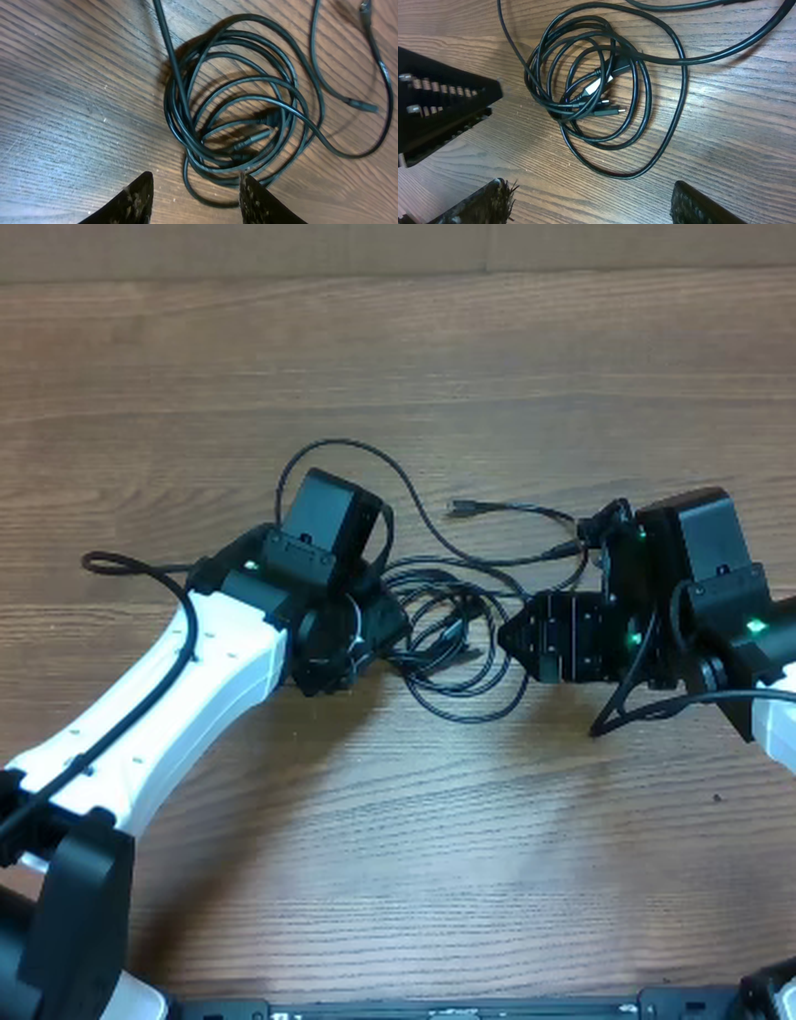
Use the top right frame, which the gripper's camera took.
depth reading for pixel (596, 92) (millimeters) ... 205
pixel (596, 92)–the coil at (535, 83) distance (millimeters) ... 85
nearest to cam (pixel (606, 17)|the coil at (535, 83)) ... pixel (606, 17)
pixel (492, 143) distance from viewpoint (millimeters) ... 311
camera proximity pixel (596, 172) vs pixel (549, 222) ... pixel (596, 172)
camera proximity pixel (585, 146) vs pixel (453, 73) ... pixel (453, 73)
